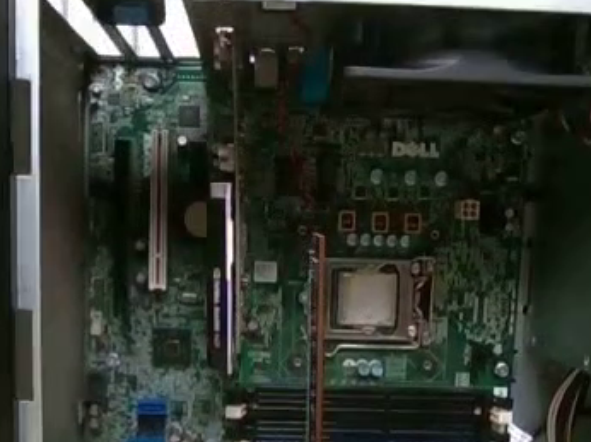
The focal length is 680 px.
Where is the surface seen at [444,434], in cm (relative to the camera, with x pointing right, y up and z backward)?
(8.5, -12.2, -37.9)

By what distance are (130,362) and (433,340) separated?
0.174 m

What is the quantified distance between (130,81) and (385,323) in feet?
0.639

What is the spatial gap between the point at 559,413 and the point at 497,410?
43mm

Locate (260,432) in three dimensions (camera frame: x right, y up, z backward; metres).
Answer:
(-0.020, -0.120, -0.372)

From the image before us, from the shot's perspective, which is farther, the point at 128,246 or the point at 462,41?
the point at 128,246

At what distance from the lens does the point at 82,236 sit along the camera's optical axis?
367 millimetres

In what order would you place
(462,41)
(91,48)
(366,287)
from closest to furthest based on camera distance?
(462,41)
(91,48)
(366,287)

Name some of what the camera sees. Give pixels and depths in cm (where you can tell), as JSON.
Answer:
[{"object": "processor", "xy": [378, 297], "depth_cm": 38.1}, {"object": "stick", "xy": [316, 379]}]

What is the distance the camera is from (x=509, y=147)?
0.391 meters

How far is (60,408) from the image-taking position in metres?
0.327

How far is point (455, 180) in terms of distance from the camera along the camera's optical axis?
0.387m

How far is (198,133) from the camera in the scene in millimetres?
378

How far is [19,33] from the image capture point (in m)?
0.224

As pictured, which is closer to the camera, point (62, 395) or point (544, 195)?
point (62, 395)

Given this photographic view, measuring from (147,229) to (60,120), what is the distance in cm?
7.3

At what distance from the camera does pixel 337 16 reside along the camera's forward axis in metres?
0.249

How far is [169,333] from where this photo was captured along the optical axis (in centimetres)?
37.7
